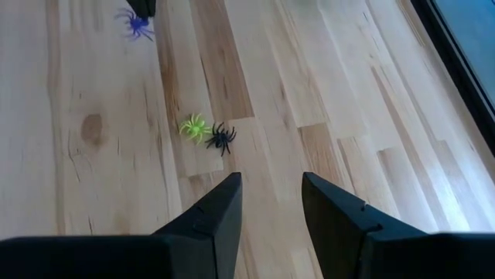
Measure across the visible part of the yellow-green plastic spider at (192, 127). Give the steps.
Physical span ≈ 2.3 cm
Edges: (187, 120), (201, 138)
Span in the image = √((201 − 187)² + (138 − 120)²) = 23 px
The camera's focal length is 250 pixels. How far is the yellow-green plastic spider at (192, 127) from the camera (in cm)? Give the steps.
Distance from the camera = focal length × physical span / span in the image = 250 × 2.3 / 23 = 25.0 cm
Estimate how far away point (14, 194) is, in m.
0.193
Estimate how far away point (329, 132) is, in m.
0.286
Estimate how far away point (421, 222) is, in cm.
27.7
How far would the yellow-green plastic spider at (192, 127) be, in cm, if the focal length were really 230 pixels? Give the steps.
Distance from the camera = focal length × physical span / span in the image = 230 × 2.3 / 23 = 23.0 cm
